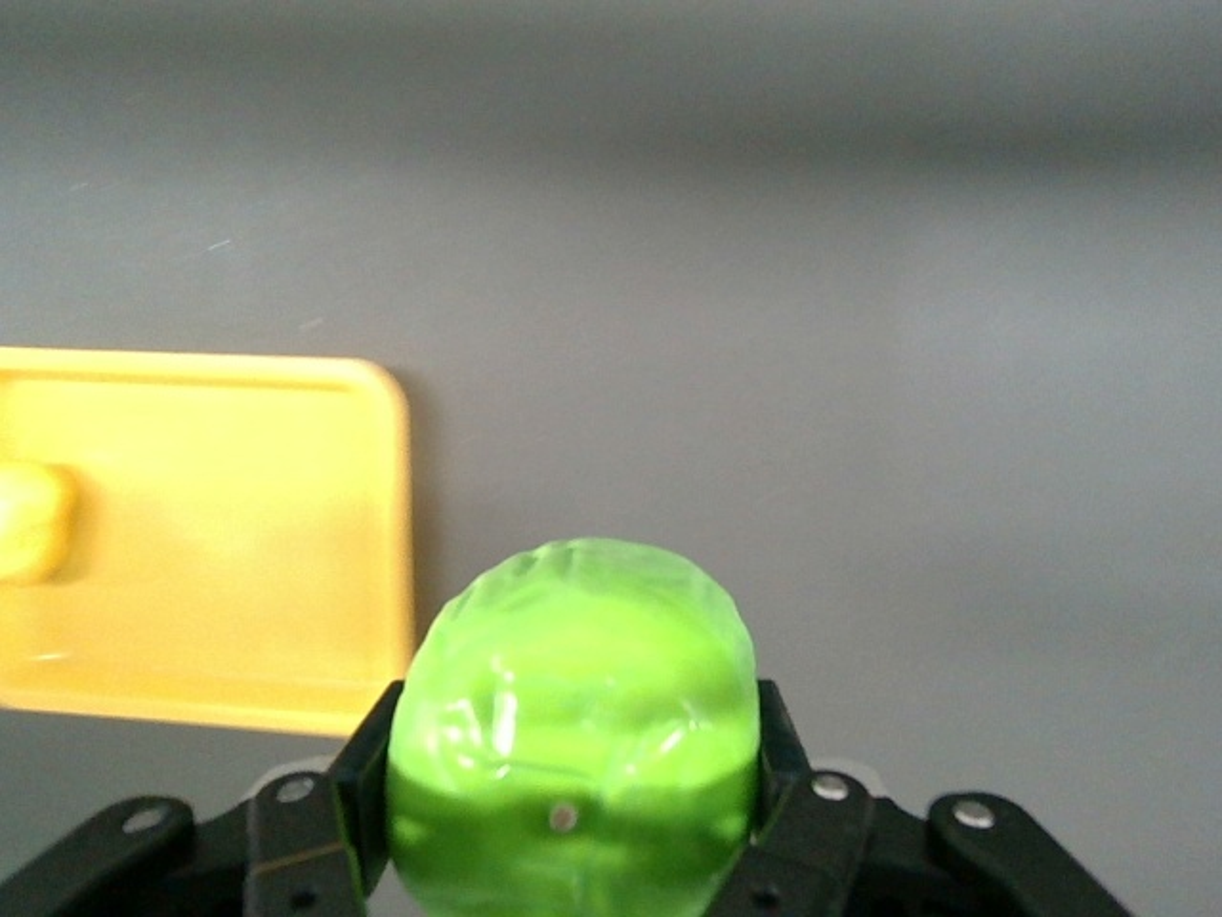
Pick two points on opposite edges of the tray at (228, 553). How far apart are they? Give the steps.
Real span ≈ 25.7 cm
Edge pixels: (36, 537), (410, 550)
Apparent span = sqrt((410 - 36)^2 + (550 - 537)^2) = 374 px
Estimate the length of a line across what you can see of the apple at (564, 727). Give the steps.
Real span ≈ 6.1 cm
Edge pixels: (394, 727), (758, 727)
Apparent span = 758 - 394 = 364 px
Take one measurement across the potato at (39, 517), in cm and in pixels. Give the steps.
Real span ≈ 8.2 cm
Edge pixels: (39, 465), (39, 581)
Apparent span = 581 - 465 = 116 px
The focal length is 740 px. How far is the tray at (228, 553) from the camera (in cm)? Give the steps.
Distance from the camera = focal length * real span / apparent span = 740 * 25.7 / 374 = 50.9 cm
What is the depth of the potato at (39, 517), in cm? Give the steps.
Distance from the camera = focal length * real span / apparent span = 740 * 8.2 / 116 = 52.3 cm
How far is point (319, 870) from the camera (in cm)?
8.9
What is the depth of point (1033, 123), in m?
0.444
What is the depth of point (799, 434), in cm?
48.6
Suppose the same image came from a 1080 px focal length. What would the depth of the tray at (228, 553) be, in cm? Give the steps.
Distance from the camera = focal length * real span / apparent span = 1080 * 25.7 / 374 = 74.2 cm
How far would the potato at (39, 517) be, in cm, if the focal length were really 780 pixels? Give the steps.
Distance from the camera = focal length * real span / apparent span = 780 * 8.2 / 116 = 55.1 cm
